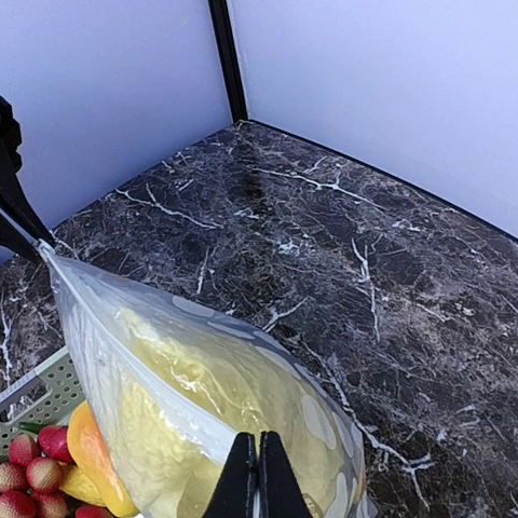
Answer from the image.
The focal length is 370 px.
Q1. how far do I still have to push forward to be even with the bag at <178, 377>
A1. 1.3 inches

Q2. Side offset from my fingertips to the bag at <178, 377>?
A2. 1.1 inches to the left

